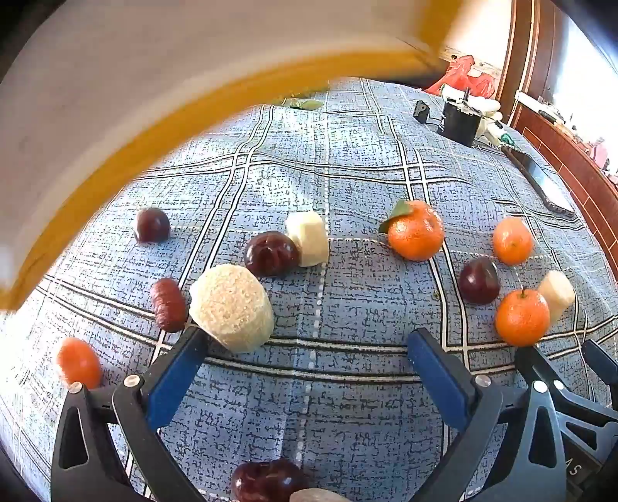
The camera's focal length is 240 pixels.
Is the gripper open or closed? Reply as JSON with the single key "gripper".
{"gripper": "open"}
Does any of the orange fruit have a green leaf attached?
Yes, one does.
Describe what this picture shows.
A gripper with blue-padded fingers reaches over a bluish plaid cloth scattered with small orange fruits, dark reddish-brown round items and pale chunks, with a phone and other odds and ends near the far edge.
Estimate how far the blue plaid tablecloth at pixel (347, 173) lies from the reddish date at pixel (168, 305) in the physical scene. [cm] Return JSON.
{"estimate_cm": 16.5}
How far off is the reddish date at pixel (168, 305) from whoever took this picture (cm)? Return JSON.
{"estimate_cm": 10.4}
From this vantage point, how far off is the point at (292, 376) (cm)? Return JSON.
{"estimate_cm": 9.9}
